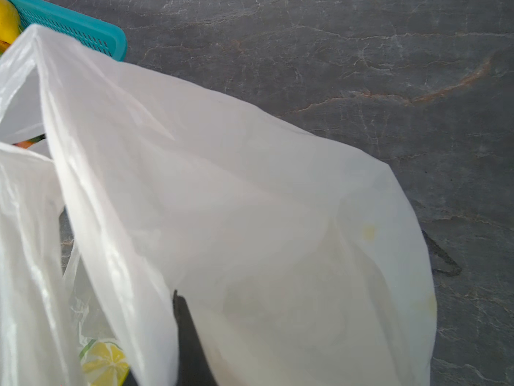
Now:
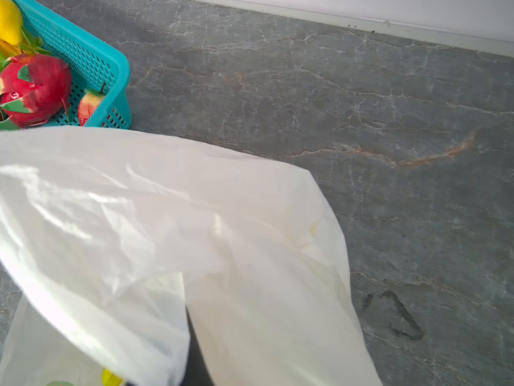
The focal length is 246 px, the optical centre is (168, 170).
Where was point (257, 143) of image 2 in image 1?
[261, 103]
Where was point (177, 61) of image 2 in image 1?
[174, 39]
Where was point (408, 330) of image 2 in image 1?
[444, 267]
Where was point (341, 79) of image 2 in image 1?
[341, 28]
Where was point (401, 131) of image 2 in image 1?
[410, 68]
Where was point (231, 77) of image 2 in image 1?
[229, 45]
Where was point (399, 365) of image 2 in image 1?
[439, 304]
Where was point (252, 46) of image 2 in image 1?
[247, 12]
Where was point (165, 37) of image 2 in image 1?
[160, 18]
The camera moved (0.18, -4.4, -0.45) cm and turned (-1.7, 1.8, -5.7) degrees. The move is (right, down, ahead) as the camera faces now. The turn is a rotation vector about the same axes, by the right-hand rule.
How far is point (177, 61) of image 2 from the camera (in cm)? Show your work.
In image 1: (174, 39)
Lens distortion: small, but non-square pixels can throw off triangulation
Depth ≈ 39.3 cm
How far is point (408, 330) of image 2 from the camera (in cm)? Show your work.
In image 1: (444, 267)
Lens distortion: small, but non-square pixels can throw off triangulation
Depth ≈ 23.3 cm
